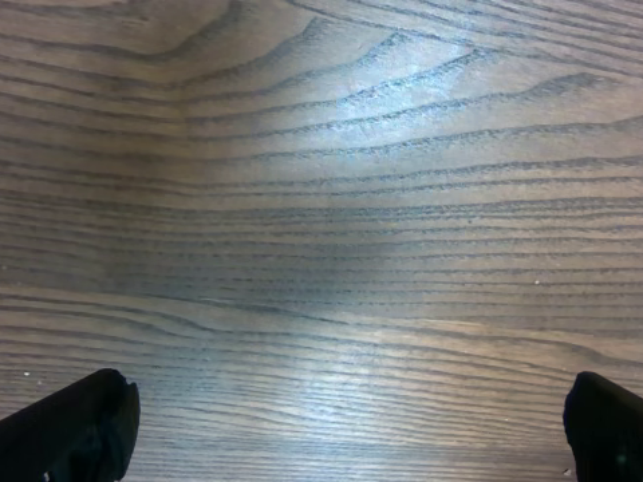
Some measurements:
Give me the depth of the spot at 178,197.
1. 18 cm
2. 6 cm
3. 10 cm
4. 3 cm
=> 1. 18 cm
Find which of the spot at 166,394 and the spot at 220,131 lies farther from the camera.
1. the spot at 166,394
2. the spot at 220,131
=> 1. the spot at 166,394
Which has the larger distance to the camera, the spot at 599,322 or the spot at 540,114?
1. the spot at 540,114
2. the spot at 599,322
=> 2. the spot at 599,322
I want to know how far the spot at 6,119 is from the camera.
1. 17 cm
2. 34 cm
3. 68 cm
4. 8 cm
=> 1. 17 cm
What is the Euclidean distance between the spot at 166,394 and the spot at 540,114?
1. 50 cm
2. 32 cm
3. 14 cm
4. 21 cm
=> 4. 21 cm
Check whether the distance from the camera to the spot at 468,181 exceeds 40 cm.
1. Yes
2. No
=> 2. No
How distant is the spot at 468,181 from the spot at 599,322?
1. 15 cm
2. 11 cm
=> 2. 11 cm
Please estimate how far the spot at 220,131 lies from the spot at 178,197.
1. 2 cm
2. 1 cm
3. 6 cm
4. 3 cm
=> 4. 3 cm
